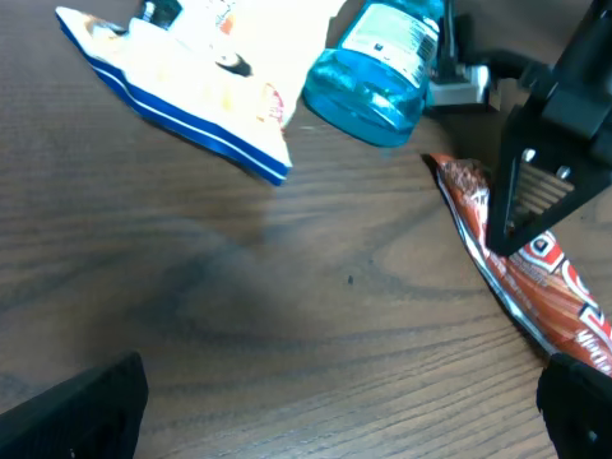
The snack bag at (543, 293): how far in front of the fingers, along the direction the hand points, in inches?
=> The along-axis distance from the fingertips to the snack bag at (543, 293) works out to 5.3 in.
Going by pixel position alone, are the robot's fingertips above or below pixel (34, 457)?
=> The robot's fingertips appear above pixel (34, 457) in the image.
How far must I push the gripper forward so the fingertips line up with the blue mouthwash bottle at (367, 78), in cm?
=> Moving straight along its axis, the tool tip reaches the level of the blue mouthwash bottle at (367, 78) after 20.4 cm.
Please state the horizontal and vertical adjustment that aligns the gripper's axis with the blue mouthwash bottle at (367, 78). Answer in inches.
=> Aligning the claw with the blue mouthwash bottle at (367, 78) in the end effector's frame takes 0.7 in to the right and 1.7 in up.
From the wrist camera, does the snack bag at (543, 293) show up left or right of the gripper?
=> To reach the snack bag at (543, 293), the hand has to go right.
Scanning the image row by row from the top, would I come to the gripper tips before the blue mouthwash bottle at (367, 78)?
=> No.
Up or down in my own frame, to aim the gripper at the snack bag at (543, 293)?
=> In the tool frame, the vertical direction toward the snack bag at (543, 293) is down.
